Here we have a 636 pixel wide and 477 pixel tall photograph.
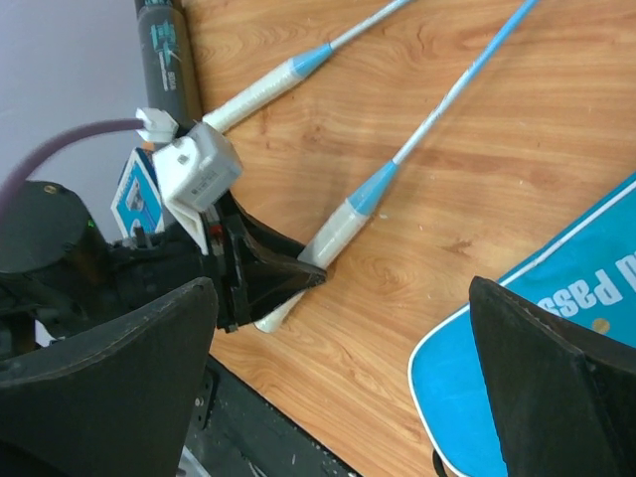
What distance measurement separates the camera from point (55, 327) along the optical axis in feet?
0.93

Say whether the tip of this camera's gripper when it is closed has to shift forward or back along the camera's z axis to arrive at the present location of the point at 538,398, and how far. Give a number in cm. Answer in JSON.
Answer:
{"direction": "back", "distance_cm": 5.6}

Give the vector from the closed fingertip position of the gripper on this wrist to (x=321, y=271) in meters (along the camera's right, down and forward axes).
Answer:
(0.001, 0.012, 0.225)

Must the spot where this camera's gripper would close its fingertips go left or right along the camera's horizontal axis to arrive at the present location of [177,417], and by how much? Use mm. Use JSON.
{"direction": "left", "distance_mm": 41}

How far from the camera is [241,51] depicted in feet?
1.77

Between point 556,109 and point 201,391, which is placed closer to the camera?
point 556,109

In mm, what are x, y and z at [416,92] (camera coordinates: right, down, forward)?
(82, -121, 348)

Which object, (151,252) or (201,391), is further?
(201,391)

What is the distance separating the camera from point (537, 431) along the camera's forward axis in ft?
0.31

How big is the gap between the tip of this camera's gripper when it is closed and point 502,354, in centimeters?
6.1

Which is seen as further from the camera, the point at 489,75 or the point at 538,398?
the point at 489,75

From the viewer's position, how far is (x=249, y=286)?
1.089 ft

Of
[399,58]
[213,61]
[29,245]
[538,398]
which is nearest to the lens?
[538,398]

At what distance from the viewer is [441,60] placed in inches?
13.11

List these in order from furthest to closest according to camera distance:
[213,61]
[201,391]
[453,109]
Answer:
[213,61]
[201,391]
[453,109]

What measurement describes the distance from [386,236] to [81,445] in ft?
0.98

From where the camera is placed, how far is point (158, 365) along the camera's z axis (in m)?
0.11

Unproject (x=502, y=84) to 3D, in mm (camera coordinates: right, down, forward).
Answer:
(132, -110, 296)

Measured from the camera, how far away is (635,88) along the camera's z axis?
23.8 cm

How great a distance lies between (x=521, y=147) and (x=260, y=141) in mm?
297

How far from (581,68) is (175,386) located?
29.2 centimetres

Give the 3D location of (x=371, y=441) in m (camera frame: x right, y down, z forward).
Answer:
(0.044, 0.166, 0.346)

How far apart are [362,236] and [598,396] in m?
0.30

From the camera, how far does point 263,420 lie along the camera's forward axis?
439 mm

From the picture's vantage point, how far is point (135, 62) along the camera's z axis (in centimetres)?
72.8

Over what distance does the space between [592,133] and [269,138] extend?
0.32 m
